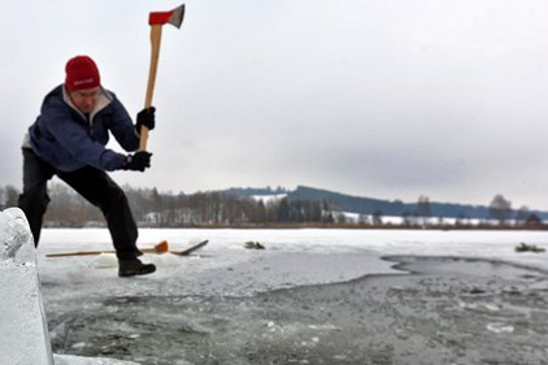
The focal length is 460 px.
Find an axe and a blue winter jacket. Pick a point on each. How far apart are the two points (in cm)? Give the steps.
Axe: at (155, 53), depth ≈ 322.2 cm
Blue winter jacket: at (82, 133), depth ≈ 251.0 cm
Offset across the image ≈ 73.4 cm
Depth offset = 322.2 − 251.0 = 71.2 cm
Distance = √(offset across the image² + depth offset²) = √(73.4² + 71.2²) = 102.3 cm
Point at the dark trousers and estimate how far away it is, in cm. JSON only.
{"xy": [88, 191], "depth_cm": 284.2}
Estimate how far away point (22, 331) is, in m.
0.937
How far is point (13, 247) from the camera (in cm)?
94.8
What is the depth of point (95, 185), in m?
2.814
